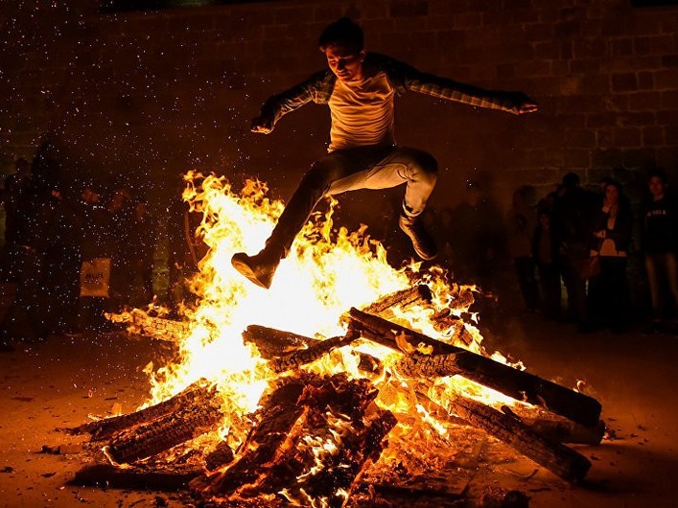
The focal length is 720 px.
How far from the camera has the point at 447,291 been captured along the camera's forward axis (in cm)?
646

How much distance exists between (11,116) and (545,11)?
32.9 ft

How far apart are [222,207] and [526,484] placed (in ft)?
12.9

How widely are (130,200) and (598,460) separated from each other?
7917 millimetres

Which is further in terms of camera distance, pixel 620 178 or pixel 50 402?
pixel 620 178

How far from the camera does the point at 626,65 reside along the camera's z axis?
38.4 feet

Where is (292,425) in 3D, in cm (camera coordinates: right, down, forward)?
(-28, 105, 443)

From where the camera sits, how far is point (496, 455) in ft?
16.0

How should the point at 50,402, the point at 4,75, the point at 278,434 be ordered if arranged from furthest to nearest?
1. the point at 4,75
2. the point at 50,402
3. the point at 278,434

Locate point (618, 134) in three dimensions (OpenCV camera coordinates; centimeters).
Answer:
(456, -195, 1180)

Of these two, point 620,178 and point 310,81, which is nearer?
point 310,81

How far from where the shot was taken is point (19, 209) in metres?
9.60

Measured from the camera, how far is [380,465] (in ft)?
14.7

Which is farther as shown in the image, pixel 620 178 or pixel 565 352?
pixel 620 178

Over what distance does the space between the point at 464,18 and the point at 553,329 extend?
18.1 feet

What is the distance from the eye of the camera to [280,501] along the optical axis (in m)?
3.99

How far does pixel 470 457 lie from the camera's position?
478 cm

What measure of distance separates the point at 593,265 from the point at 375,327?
538 centimetres

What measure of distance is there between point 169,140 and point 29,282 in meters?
4.83

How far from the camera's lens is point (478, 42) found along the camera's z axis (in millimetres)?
12109

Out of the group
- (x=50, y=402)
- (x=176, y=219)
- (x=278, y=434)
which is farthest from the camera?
(x=176, y=219)

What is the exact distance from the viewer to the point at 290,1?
12.7 metres

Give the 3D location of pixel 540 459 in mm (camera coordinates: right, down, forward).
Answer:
(1231, 1258, 4410)
